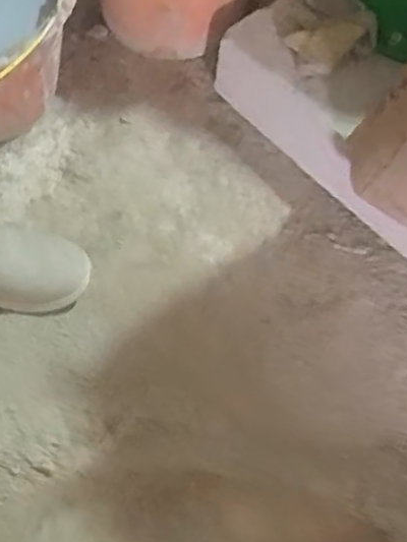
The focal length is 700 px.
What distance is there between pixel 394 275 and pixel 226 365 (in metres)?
0.223

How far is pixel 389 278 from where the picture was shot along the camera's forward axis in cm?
81.8

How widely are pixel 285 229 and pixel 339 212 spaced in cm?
7.3

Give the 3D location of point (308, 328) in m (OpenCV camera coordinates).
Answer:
(0.115, 0.065, 0.788)

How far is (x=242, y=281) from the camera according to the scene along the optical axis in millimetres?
808

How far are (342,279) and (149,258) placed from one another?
0.730 ft

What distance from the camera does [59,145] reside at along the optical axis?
879 mm

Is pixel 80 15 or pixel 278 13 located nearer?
pixel 278 13

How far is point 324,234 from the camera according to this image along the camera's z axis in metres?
0.840

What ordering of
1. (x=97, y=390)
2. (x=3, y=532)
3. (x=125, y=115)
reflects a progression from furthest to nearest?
(x=125, y=115)
(x=97, y=390)
(x=3, y=532)

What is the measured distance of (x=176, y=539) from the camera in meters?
0.652

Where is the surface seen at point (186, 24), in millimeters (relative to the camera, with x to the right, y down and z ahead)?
(-23, -311, 891)

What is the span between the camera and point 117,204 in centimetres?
84.2

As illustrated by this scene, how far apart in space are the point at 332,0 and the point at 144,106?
25.8cm

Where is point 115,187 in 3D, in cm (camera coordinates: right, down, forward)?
(-10.9, -10.3, 85.3)

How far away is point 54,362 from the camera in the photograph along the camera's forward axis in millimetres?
721

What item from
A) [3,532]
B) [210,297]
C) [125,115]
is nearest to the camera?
[3,532]

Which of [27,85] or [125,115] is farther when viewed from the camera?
[125,115]

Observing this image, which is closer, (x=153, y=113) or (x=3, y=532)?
(x=3, y=532)

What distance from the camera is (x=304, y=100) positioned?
80.3 cm

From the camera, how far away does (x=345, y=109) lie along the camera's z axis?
81.2cm

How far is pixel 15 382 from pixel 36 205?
23.8 cm

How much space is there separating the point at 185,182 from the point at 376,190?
23.9cm
